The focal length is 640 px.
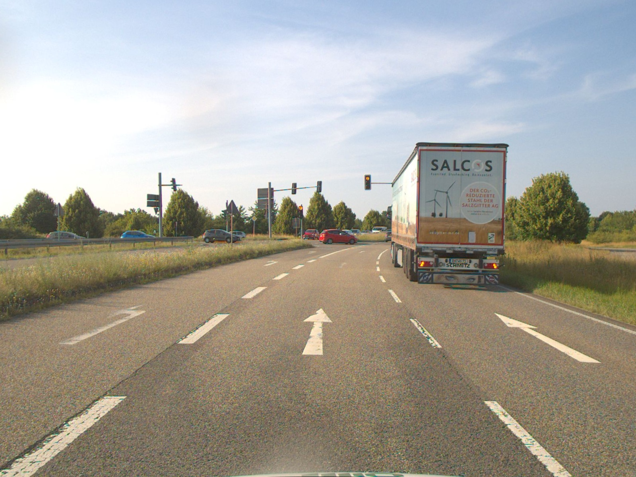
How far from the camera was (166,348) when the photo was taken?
8.53 m

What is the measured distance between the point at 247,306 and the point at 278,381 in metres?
6.64

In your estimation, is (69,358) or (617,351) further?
(617,351)

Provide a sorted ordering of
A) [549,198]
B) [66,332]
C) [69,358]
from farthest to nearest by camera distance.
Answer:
[549,198] → [66,332] → [69,358]

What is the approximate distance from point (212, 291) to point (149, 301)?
286cm

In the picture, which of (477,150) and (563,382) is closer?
(563,382)

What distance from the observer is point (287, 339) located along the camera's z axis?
30.8ft

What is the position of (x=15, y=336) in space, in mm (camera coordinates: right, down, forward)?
(-4325, 1333, 9175)

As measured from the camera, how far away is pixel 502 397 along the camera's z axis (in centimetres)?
603

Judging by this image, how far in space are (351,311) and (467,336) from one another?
3066mm

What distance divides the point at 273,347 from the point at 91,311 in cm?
488

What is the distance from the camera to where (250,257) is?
35.2 m

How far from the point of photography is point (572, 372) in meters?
7.40

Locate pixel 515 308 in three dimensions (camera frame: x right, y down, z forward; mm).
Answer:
(4256, 1442, 13847)

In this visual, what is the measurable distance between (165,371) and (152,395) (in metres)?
1.18

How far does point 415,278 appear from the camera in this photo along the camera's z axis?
20.9 meters

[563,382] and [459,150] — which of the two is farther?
[459,150]

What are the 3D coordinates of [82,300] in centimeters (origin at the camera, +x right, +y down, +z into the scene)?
(-513, 128, 1396)

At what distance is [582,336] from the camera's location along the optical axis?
10071mm

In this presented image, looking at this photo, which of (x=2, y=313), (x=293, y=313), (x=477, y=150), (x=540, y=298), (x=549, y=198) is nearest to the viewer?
(x=2, y=313)

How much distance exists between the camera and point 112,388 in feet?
20.8

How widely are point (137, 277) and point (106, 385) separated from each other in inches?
503

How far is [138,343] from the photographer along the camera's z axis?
8848mm
